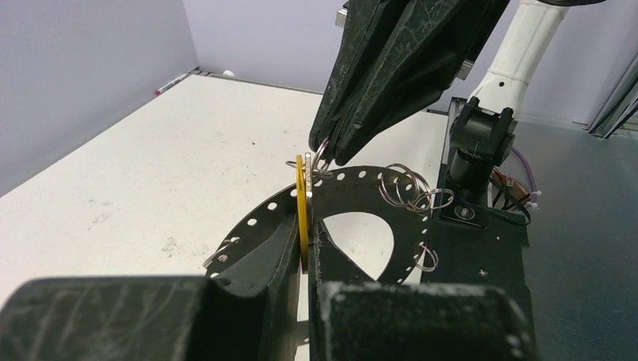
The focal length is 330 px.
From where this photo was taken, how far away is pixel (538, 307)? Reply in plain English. Looking through the camera, pixel (538, 307) is about 39.8 cm away.
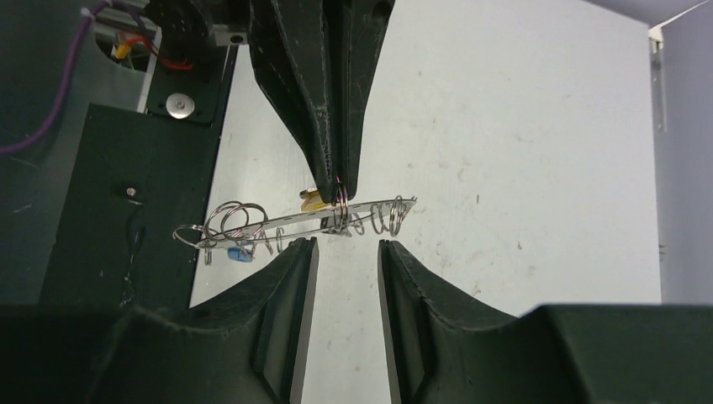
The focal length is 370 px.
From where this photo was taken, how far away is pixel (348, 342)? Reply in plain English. Looking through the camera, pixel (348, 342) is about 42.8 cm away.
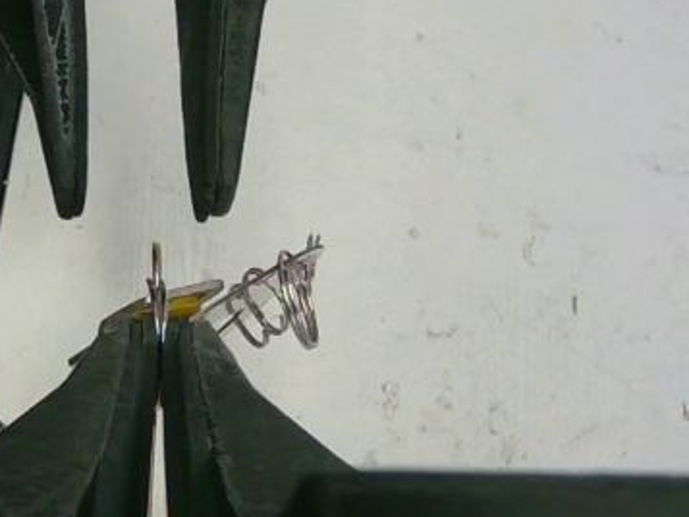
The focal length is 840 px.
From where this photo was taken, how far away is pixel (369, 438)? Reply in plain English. Looking through the camera, pixel (369, 438) is about 47.2 cm away.
